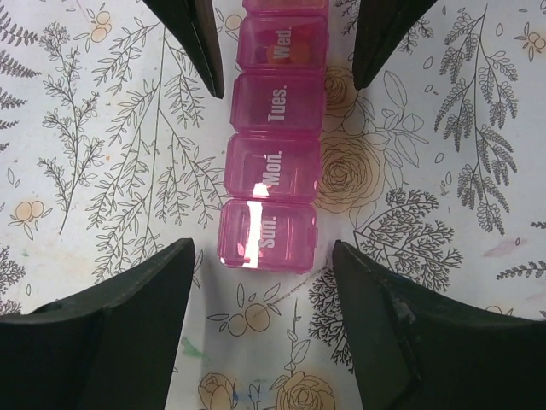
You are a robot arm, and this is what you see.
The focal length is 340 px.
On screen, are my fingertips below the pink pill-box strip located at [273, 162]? Yes.
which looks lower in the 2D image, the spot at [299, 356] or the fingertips In the 2D image, the spot at [299, 356] appears lower than the fingertips.
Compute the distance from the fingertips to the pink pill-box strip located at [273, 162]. Right now, the pink pill-box strip located at [273, 162] is 1.5 in from the gripper tips.
